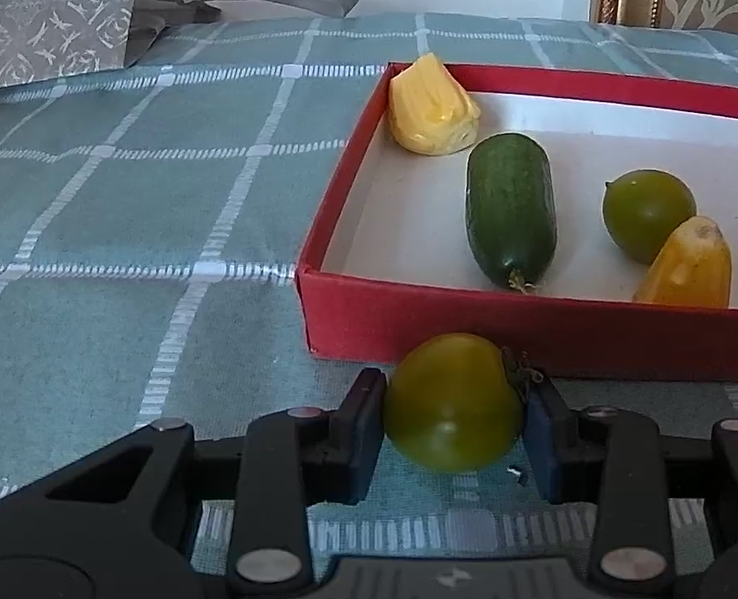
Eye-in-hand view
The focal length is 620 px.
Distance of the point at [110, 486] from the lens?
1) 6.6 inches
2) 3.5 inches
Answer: 2) 3.5 inches
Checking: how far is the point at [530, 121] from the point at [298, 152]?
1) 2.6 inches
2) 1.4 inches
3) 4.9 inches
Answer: 3) 4.9 inches
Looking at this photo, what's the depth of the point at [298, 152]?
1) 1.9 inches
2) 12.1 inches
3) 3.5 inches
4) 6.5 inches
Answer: 2) 12.1 inches
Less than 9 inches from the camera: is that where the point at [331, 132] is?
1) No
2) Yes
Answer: 1) No
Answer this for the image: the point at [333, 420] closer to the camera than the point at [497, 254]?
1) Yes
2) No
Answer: 1) Yes
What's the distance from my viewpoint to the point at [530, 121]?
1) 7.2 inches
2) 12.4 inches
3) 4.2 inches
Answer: 2) 12.4 inches
